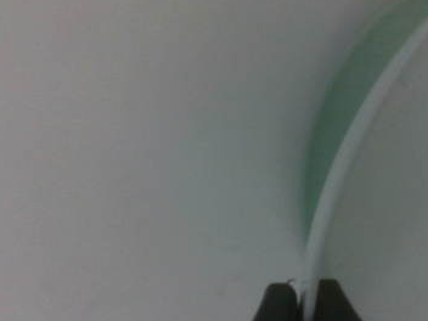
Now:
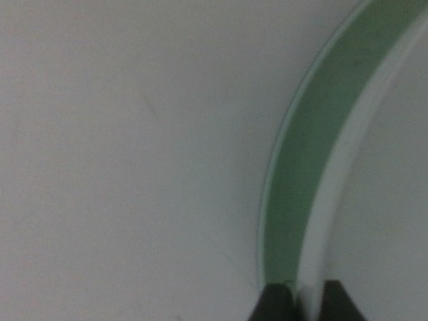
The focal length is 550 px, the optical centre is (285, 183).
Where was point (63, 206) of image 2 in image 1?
[151, 165]
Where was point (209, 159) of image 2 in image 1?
[253, 133]
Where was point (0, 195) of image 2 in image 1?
[108, 156]
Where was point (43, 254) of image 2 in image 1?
[136, 200]
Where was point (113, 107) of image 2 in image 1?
[186, 95]
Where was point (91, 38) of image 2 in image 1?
[172, 47]
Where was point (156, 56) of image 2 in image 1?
[216, 59]
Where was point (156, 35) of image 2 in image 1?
[216, 45]
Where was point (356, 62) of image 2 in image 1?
[357, 62]
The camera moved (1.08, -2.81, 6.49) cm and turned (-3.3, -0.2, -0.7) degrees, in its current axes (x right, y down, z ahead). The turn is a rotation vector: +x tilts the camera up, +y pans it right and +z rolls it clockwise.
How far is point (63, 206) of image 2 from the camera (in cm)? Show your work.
In image 1: (151, 165)
Lens distortion: small
With the camera's turn undone = (151, 165) rotated by (3.3, 0.2, 0.7) degrees = (153, 132)
Shift in x = 153 - 63 = 90 px
Pixels from centre = 153 - 285 = -132 px
Depth = (focal length · move right - pixels from centre · move ahead) / shift = (550 · 1.08 - (-132) · 6.49) / 90 = (594 - (-856.68)) / 90 = 1450.68 / 90 = 16.1 cm
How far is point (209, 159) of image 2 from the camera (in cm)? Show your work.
In image 1: (253, 133)
Lens distortion: small
With the camera's turn undone = (253, 133) rotated by (3.3, 0.2, 0.7) degrees = (256, 100)
Shift in y = 100 - 159 = -59 px
Pixels from centre = 100 - 183 = -83 px
Depth = (focal length · move down - pixels from centre · move ahead) / shift = (550 · (-2.81) - (-83) · 6.49) / (-59) = (-1545.5 - (-538.67)) / (-59) = -1006.83 / (-59) = 17.1 cm
